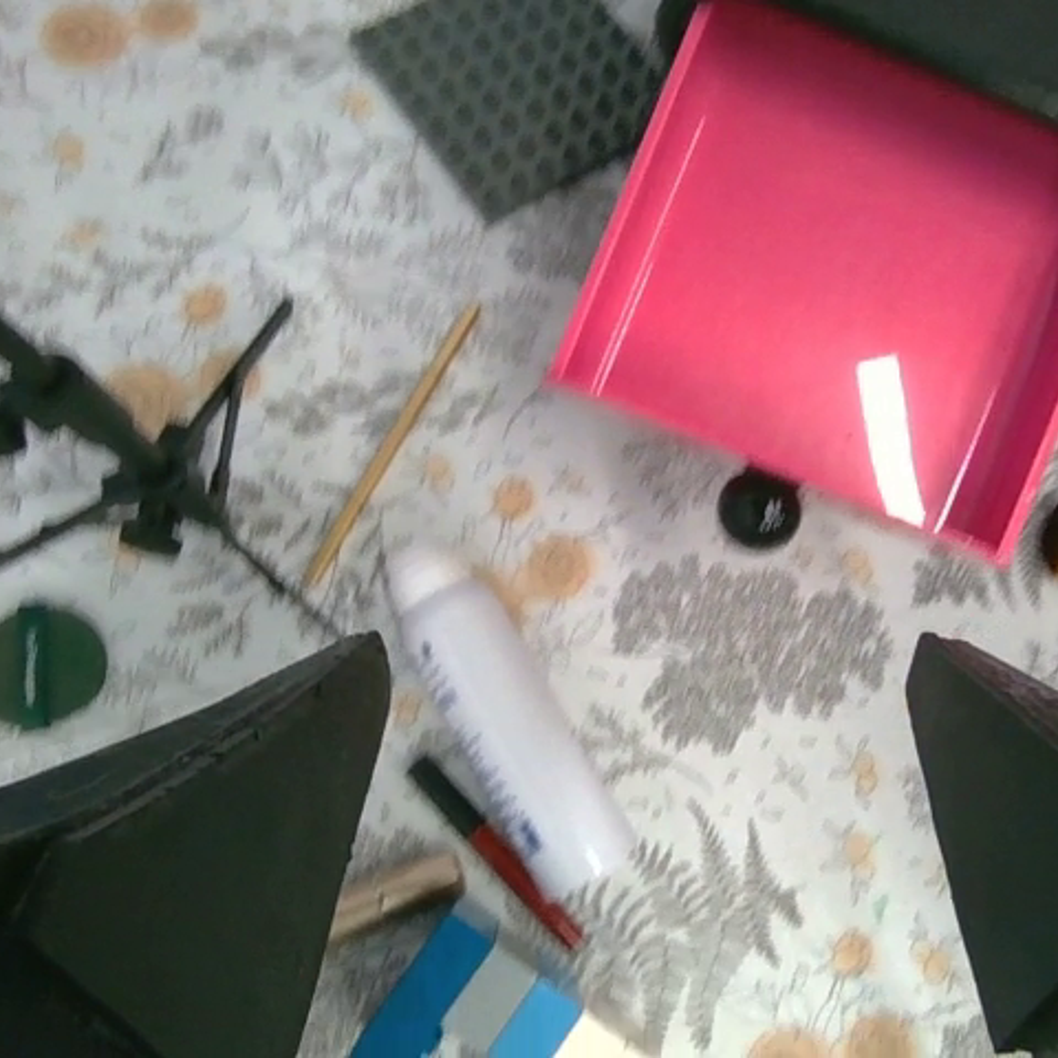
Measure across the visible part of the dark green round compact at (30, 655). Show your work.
Physical size ≈ 4.7 cm
Endpoints: (7, 619), (69, 713)
Apparent size = sqrt((69 - 7)^2 + (713 - 619)^2) = 113 px
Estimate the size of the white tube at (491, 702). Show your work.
Physical size ≈ 15.3 cm
Endpoints: (404, 550), (594, 881)
Apparent size = sqrt((594 - 404)^2 + (881 - 550)^2) = 382 px
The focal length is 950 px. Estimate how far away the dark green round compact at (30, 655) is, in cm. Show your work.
Distance from the camera = focal length * physical size / apparent size = 950 * 4.7 / 113 = 39.5 cm
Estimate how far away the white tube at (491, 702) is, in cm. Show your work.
Distance from the camera = focal length * physical size / apparent size = 950 * 15.3 / 382 = 38.0 cm
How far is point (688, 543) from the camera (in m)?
0.447
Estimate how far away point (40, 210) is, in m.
0.447
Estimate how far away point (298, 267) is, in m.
0.456
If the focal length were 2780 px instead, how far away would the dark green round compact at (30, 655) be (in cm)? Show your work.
Distance from the camera = focal length * physical size / apparent size = 2780 * 4.7 / 113 = 115.6 cm
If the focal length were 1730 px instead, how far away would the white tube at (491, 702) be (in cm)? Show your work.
Distance from the camera = focal length * physical size / apparent size = 1730 * 15.3 / 382 = 69.3 cm
